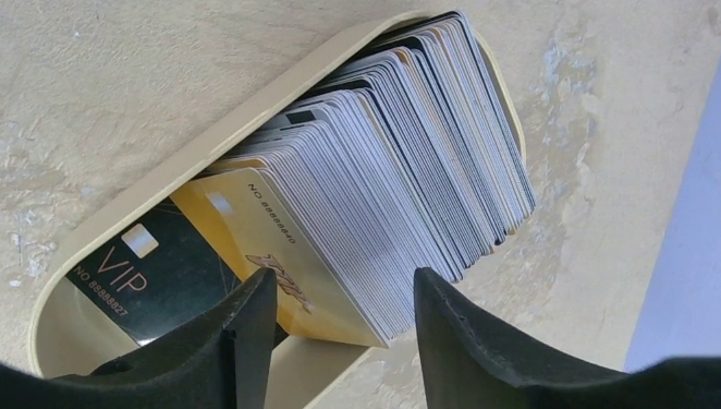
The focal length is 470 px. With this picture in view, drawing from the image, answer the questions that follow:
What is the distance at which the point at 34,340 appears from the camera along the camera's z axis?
15.3 centimetres

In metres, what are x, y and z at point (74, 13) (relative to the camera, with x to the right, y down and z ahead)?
(-0.093, -0.062, 0.153)

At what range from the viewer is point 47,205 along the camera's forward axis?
16.1 centimetres

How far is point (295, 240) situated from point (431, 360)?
2.26 inches

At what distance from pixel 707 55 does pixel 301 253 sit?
317 mm

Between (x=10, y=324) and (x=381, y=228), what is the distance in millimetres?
137

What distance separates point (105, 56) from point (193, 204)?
0.057 metres

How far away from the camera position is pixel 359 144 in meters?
0.146

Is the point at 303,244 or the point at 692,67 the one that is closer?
the point at 303,244

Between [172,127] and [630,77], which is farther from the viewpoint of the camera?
[630,77]

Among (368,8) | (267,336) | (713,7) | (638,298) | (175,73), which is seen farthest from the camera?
(638,298)

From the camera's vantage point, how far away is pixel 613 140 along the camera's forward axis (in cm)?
29.3

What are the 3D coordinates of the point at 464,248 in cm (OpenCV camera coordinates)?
(3.9, 1.7, 17.9)

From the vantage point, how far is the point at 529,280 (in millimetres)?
289

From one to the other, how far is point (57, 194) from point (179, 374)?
0.127 m

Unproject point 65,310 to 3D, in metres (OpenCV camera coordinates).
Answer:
(-0.109, 0.039, 0.169)

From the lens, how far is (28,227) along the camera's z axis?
0.160 meters

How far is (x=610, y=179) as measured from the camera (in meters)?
0.301

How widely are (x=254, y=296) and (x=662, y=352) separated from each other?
0.376 meters

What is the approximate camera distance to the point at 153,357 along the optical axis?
7.7 centimetres

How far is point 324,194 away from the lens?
0.144 metres

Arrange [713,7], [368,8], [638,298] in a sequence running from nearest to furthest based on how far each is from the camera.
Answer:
[368,8]
[713,7]
[638,298]

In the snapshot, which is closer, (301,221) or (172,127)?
(301,221)
